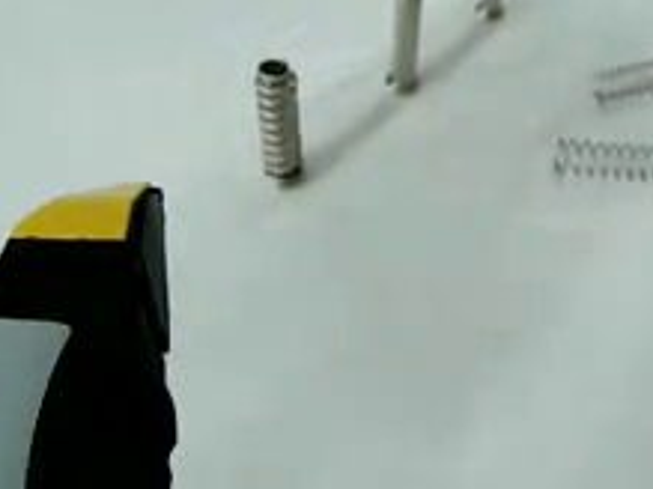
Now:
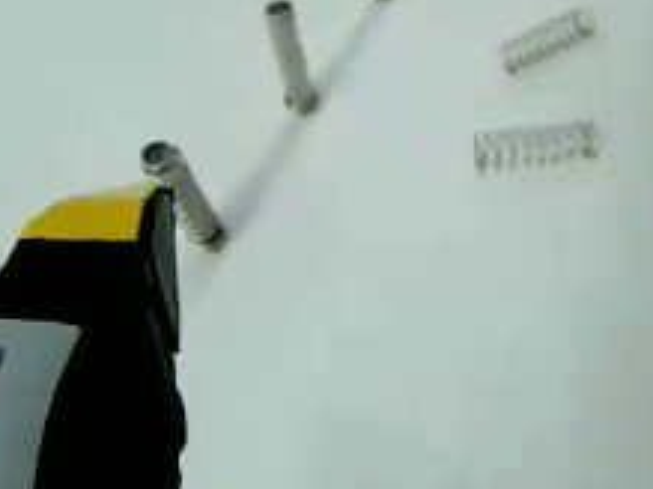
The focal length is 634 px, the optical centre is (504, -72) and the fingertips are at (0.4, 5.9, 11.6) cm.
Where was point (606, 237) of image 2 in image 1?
out of view
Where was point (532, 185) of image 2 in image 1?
[606, 197]
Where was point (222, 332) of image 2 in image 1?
[281, 263]
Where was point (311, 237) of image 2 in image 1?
[389, 198]
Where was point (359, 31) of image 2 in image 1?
[464, 42]
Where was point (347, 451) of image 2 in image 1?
[380, 405]
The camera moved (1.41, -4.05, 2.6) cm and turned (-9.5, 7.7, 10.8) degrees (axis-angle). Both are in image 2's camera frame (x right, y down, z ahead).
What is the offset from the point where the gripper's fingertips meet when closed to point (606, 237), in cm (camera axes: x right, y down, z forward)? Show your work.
In image 1: out of view, so can't triangulate
Depth: about 22.4 cm
Right of the camera: about 4.0 cm
Down from the camera: about 12.0 cm
From the fingertips = (right, down, depth) - fingertips = (4.0, 12.0, 22.4) - (0.4, 5.9, 11.6) = (3.6, 6.1, 10.8) cm
Between the fingers? no
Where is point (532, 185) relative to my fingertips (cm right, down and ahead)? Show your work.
In image 1: (606, 197)
Lens distortion: noticeable, but triangulation still works here
With the camera's turn undone = (606, 197) rotated by (9.5, -7.7, -10.8) degrees = (553, 63)
Shift in y = 63 - 185 = -122 px
Pixels from centre = 63 - (-72) = 135 px
Depth = (focal length * move down - pixels from centre * move ahead) / shift = (634 * (-4.05) - 135 * 2.6) / (-122) = (-2567.7 - 351) / (-122) = -2918.7 / (-122) = 23.9 cm
Right of the camera: about 1.2 cm
Down from the camera: about 10.3 cm
From the fingertips = (right, down, depth) - fingertips = (1.2, 10.3, 23.9) - (0.4, 5.9, 11.6) = (0.8, 4.4, 12.3) cm
Between the fingers? no
